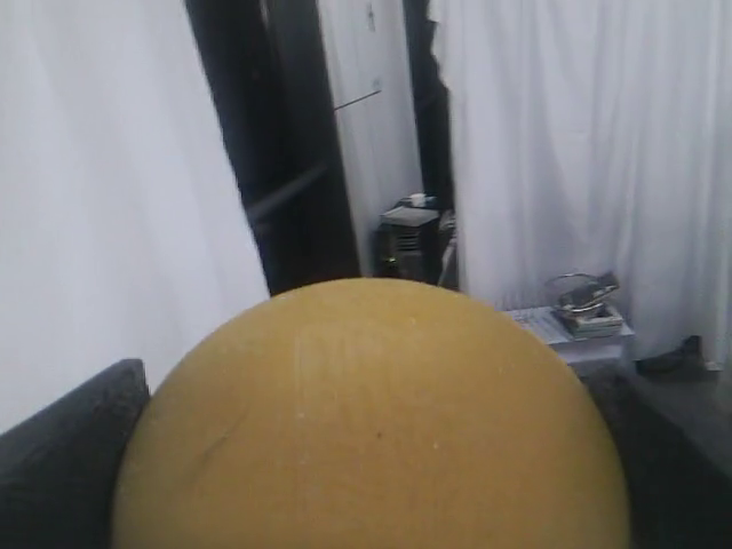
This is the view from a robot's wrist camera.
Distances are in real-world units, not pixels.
The straight-line distance between point (474, 219) and point (606, 340) is 61 centimeters.
A string stretched from point (54, 451) to point (541, 204) would measure 204 centimeters.
In this image, the depth of point (324, 180) is roughly 216 centimeters.
The z-distance from the camera to point (474, 219) is 210 centimeters.
A string stretched from point (324, 180) to point (558, 301) would measure 96 centimeters.
The estimated depth of point (606, 340) from the camera is 184 centimeters.
Of the two, point (541, 204) and point (54, 451), the one nearest the camera is point (54, 451).
